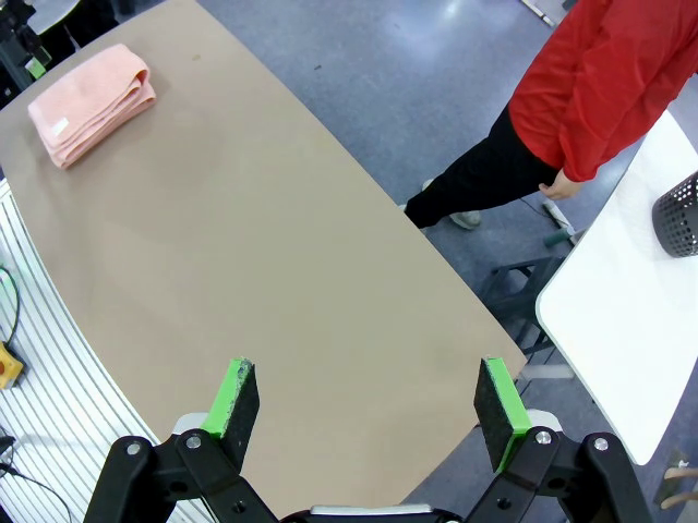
Along the camera's viewing axis, the point at (513, 47) is 2.26 metres out.
The depth of the point at (368, 490) is 0.61 metres.
Along the depth axis, the point at (353, 146) lies beyond the point at (178, 344) by 1.16 metres.
Measured from the camera, the closer of the point at (594, 406) and the point at (68, 185) is the point at (68, 185).
Measured point to point, the point at (464, 226) and the point at (68, 185) are 1.58 metres apart.
